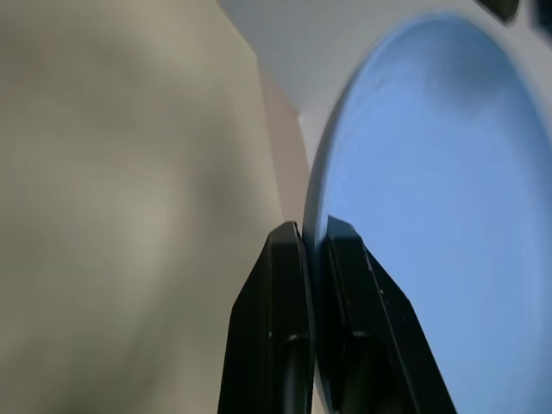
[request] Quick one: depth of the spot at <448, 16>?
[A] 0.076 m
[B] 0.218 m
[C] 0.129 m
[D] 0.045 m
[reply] C
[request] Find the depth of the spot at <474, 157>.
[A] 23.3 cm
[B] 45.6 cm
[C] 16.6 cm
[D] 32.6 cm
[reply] C
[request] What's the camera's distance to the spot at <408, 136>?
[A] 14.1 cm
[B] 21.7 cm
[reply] A
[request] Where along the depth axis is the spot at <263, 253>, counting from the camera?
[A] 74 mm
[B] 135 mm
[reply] A
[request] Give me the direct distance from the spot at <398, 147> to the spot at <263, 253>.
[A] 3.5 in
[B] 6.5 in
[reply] A
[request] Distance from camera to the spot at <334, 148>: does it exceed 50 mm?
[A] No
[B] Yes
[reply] B
